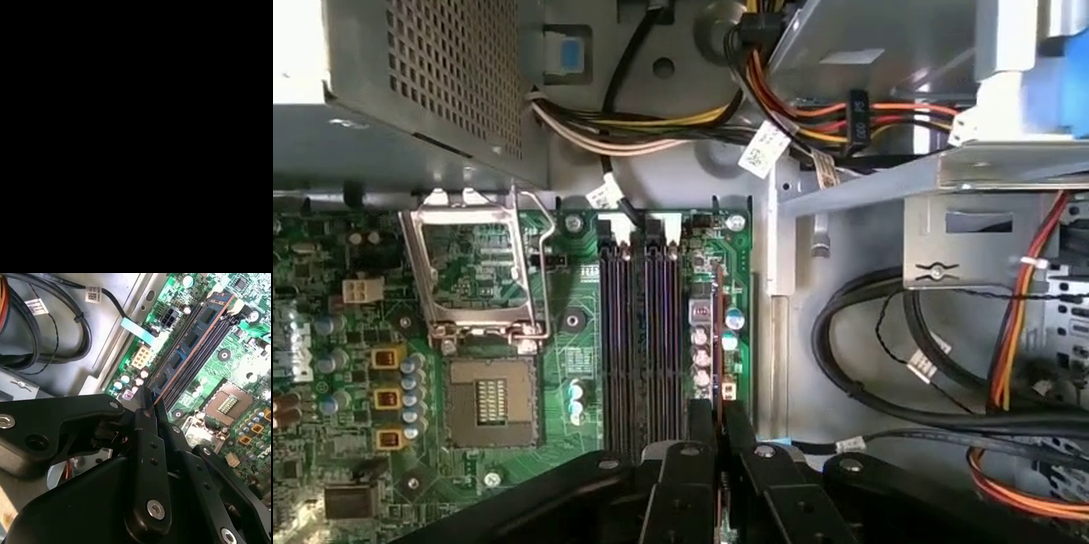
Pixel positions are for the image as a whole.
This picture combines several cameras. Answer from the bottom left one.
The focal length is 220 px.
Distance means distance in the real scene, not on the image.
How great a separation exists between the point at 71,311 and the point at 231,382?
0.17 meters

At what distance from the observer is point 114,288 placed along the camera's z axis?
19.3cm

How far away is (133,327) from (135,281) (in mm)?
45

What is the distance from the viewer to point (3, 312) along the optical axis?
0.16m

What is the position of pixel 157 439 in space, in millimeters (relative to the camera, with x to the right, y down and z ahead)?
(10, 14, 99)

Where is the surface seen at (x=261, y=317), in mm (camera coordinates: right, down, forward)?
(109, -78, 189)

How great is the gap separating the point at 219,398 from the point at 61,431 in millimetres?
183

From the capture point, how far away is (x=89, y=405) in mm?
100

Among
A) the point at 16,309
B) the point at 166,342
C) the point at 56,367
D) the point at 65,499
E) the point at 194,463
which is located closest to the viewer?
the point at 65,499

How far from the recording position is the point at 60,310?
0.673ft

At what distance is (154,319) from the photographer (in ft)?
0.63

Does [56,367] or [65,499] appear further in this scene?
[56,367]

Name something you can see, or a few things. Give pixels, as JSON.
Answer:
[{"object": "ram", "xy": [192, 336]}]

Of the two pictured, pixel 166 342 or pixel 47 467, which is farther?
pixel 166 342

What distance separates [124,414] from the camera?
0.382 feet

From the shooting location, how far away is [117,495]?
0.233ft

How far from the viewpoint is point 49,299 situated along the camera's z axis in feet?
0.65

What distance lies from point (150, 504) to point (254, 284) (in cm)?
19.5
